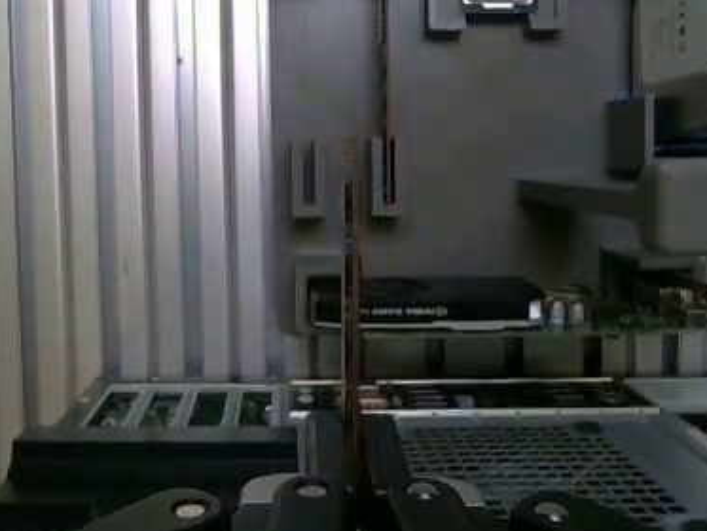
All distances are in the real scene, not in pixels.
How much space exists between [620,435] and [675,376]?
0.10 m

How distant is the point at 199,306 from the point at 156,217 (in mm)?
48

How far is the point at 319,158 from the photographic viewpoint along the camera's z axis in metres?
0.34

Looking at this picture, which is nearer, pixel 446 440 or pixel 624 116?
pixel 446 440

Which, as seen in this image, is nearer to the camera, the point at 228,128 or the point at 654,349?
the point at 228,128

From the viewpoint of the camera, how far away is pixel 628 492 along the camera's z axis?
0.840ft

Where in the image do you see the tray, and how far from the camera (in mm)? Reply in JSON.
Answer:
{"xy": [448, 120], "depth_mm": 355}

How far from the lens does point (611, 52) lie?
35.8 centimetres

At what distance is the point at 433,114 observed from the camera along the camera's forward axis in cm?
35.4

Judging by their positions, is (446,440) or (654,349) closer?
(446,440)

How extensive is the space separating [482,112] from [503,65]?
2.4cm

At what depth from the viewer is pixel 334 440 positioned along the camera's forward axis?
0.483 ft

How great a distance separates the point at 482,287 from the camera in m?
0.32

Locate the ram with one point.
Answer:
(351, 311)

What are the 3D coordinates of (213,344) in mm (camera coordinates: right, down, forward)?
(-69, 38, 366)

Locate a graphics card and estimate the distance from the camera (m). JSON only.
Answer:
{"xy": [448, 302], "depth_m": 0.294}

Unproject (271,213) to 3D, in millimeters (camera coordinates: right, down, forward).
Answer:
(-39, -25, 359)

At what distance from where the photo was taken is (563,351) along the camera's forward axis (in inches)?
15.12

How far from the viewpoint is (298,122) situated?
349 millimetres

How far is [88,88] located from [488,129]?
192 mm
